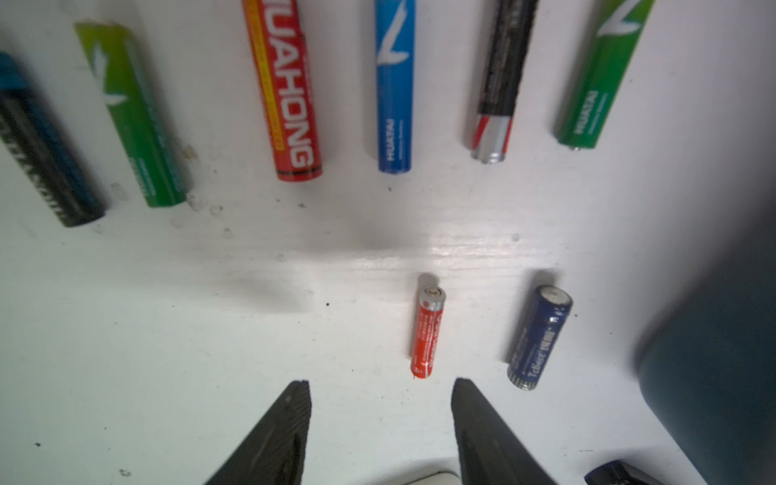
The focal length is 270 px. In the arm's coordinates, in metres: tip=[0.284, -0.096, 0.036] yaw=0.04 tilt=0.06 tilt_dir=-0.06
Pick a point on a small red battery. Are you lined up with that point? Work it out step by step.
Small red battery: pixel (428, 332)
Where the gripper would land: (381, 329)
Error right in the picture ≈ 0.018 m
Error up in the picture ≈ 0.006 m
Picture right, in the arm's axes = (cos(yaw), sin(yaw)) = (cos(0.04), sin(0.04)) = (0.999, 0.040)
Picture up, in the arm's axes = (-sin(yaw), cos(yaw)) = (-0.040, 0.999)
Move = error right * picture right + error up * picture up = 0.018 * (0.999, 0.040) + 0.006 * (-0.040, 0.999) = (0.018, 0.007) m
New position = tip + move = (0.284, -0.096) + (0.018, 0.007) = (0.302, -0.089) m
Distance to move = sqrt(0.018^2 + 0.007^2) = 0.019 m
Lined up (within 0.02 m)? 0.019 < 0.02, so yes
